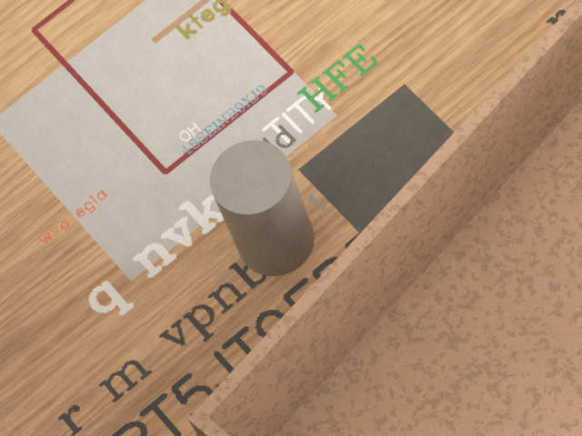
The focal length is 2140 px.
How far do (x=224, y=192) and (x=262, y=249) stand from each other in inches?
1.58

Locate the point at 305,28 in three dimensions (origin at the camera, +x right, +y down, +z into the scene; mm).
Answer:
(7, -93, 1051)

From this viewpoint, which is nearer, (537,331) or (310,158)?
(537,331)

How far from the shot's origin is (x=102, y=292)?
3.302 feet

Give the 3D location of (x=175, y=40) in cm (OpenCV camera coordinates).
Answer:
(-5.7, -8.8, 106.0)

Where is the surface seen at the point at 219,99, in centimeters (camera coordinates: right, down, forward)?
(-3.5, -5.8, 104.1)

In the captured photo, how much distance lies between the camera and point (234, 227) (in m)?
0.956

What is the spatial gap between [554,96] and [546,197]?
4.7 centimetres

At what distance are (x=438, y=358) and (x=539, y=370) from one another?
45 mm

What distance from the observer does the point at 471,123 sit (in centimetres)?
92.6

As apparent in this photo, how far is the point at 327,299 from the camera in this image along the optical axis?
911mm

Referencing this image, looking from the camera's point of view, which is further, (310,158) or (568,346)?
(310,158)

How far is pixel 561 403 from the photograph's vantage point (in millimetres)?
940

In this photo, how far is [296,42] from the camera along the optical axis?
1.048m

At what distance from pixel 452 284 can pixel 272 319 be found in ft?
0.278

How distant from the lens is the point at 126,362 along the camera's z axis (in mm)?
989

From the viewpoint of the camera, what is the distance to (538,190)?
0.987 metres

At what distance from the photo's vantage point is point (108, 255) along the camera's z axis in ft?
3.327

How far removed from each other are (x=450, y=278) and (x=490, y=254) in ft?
0.070

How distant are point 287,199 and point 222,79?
12.3 cm
